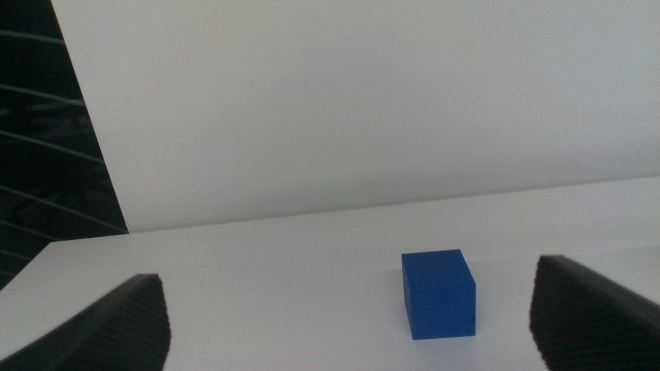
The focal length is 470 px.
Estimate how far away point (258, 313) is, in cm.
42.7
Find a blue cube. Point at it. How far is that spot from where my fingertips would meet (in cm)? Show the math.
Where the fingertips would meet: at (349, 299), depth ≈ 11.9 cm
Blue cube: at (438, 294), depth ≈ 35.3 cm
Forward = object depth − fingertip depth = 35.3 − 11.9 = 23.4 cm
Right of the fingertips ≈ 7.5 cm
Down from the fingertips ≈ 5.2 cm
Straight-line distance = √(forward² + right² + down²) = √(23.4² + 7.5² + 5.2²) = 25.1 cm
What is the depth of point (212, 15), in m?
0.543
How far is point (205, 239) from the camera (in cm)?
57.0
